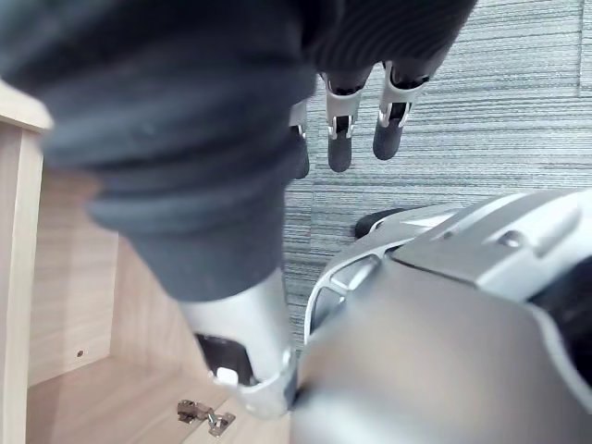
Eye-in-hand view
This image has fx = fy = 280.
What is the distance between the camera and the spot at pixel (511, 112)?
Roughly 50.5 cm.
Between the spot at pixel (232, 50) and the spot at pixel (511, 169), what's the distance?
roughly 62.2 cm
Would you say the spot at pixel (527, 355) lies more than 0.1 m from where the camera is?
no
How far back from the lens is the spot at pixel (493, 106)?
51.5 cm or so.
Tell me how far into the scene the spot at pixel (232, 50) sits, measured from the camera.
The depth is 4.5 cm.
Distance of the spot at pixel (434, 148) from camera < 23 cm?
no
